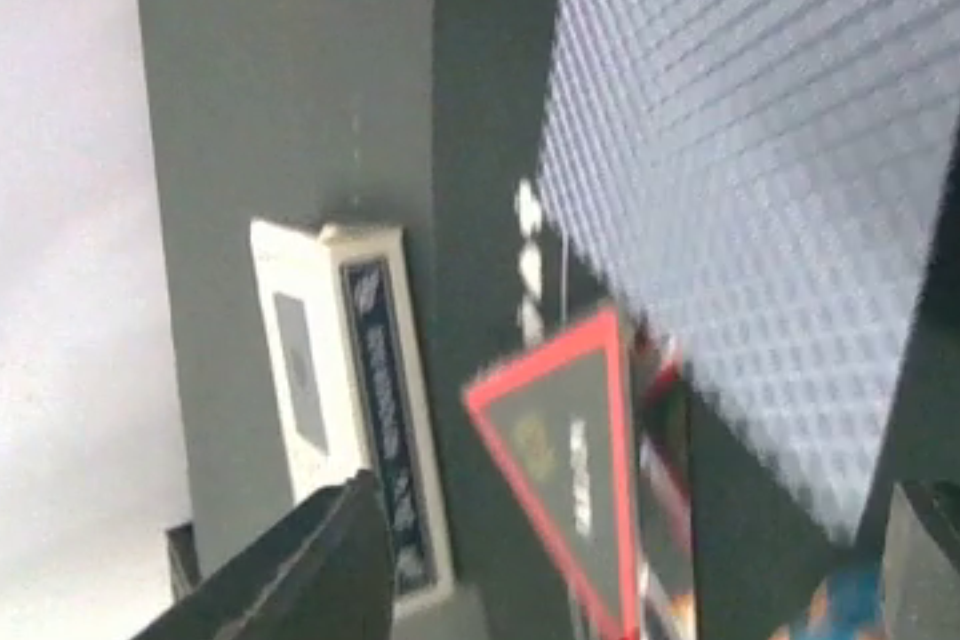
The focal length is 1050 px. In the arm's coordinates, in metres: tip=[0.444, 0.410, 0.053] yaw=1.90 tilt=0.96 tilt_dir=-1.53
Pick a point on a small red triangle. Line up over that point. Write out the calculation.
Small red triangle: pixel (566, 465)
Spot straight below the gripper: (923, 419)
Error right in the picture ≈ -0.062 m
Error up in the picture ≈ -0.029 m
Picture right, in the arm's axes = (cos(yaw), sin(yaw)) = (cos(1.90), sin(1.90)) = (-0.323, 0.946)
Picture up, in the arm's axes = (-sin(yaw), cos(yaw)) = (-0.946, -0.323)
Move = error right × picture right + error up × picture up = -0.062 × (-0.323, 0.946) + (-0.029) × (-0.946, -0.323) = (0.047, -0.049) m
New position = tip + move = (0.444, 0.410) + (0.047, -0.049) = (0.491, 0.361) m
Distance to move = √(0.047² + (-0.049)²) = 0.068 m
Lined up to begin with (within 0.02 m)? 0.068 ≥ 0.02, so no
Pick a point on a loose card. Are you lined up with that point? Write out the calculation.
Loose card: pixel (766, 126)
Spot straight below the gripper: (923, 419)
Error right in the picture ≈ -0.023 m
Error up in the picture ≈ 0.031 m
Picture right, in the arm's axes = (cos(yaw), sin(yaw)) = (cos(1.90), sin(1.90)) = (-0.323, 0.946)
Picture up, in the arm's axes = (-sin(yaw), cos(yaw)) = (-0.946, -0.323)
Move = error right × picture right + error up × picture up = -0.023 × (-0.323, 0.946) + 0.031 × (-0.946, -0.323) = (-0.022, -0.032) m
New position = tip + move = (0.444, 0.410) + (-0.022, -0.032) = (0.422, 0.378) m
Distance to move = √((-0.022)² + (-0.032)²) = 0.039 m
Lined up (within 0.02 m)? 0.039 ≥ 0.02, so no
